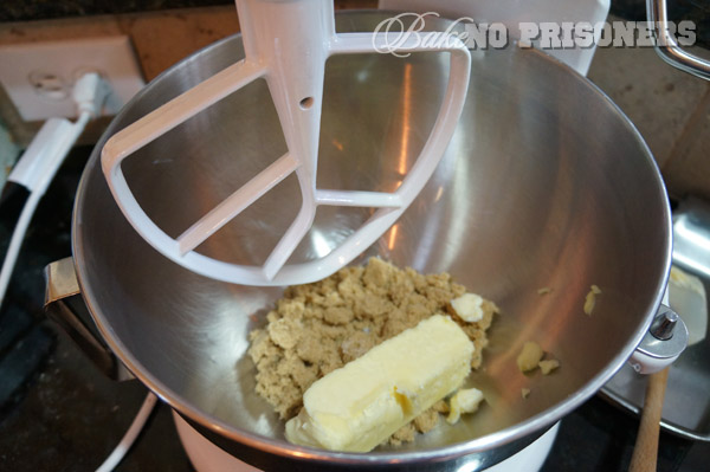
| more distant of the bowl handle @ (77,317) / pixel (469,319) | pixel (469,319) |
| the brown sugar mixture camera range | 0.525 m |
| distant one of pixel (406,386), pixel (675,163) | pixel (675,163) |
| real distance the bowl handle @ (77,317) to the stick of butter @ (383,388) | 0.163 m |
| the stick of butter distance to camera | 0.458 m |
| estimated depth of pixel (507,348) | 0.516 m |
